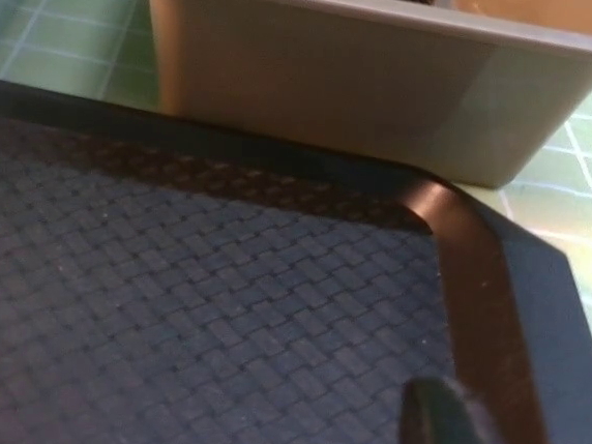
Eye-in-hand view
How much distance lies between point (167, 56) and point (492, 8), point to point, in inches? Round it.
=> 10 in
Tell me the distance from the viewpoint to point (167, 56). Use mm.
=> 394 mm
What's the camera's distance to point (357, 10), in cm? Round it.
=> 35 cm
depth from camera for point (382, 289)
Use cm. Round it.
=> 36 cm
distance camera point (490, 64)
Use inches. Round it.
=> 15 in
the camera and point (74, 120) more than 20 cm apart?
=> Yes
